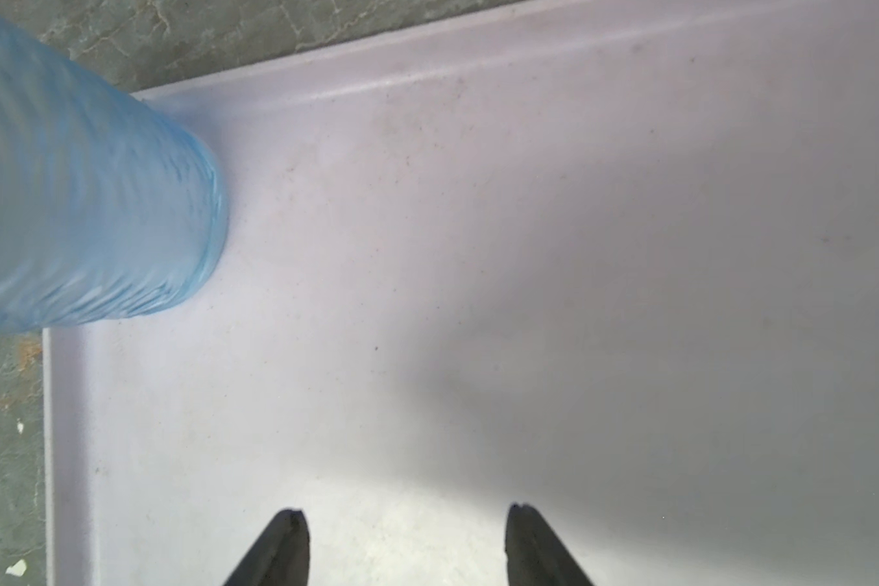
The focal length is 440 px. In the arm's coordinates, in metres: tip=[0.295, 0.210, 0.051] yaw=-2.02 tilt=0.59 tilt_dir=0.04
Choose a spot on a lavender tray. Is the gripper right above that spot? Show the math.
Lavender tray: at (604, 231)
Spot straight below the gripper: (440, 463)
Offset right in the picture ≈ 0.047 m
Offset up in the picture ≈ 0.065 m
Picture right, in the arm's axes = (cos(yaw), sin(yaw)) = (cos(-2.02), sin(-2.02)) = (-0.434, -0.901)
Picture up, in the arm's axes = (-sin(yaw), cos(yaw)) = (0.901, -0.434)
Move = offset right × picture right + offset up × picture up = 0.047 × (-0.434, -0.901) + 0.065 × (0.901, -0.434) = (0.038, -0.071) m
New position = tip + move = (0.295, 0.210) + (0.038, -0.071) = (0.333, 0.139) m
Distance to move = √(0.038² + (-0.071)²) = 0.081 m
Lined up (within 0.02 m)? 0.081 ≥ 0.02, so no
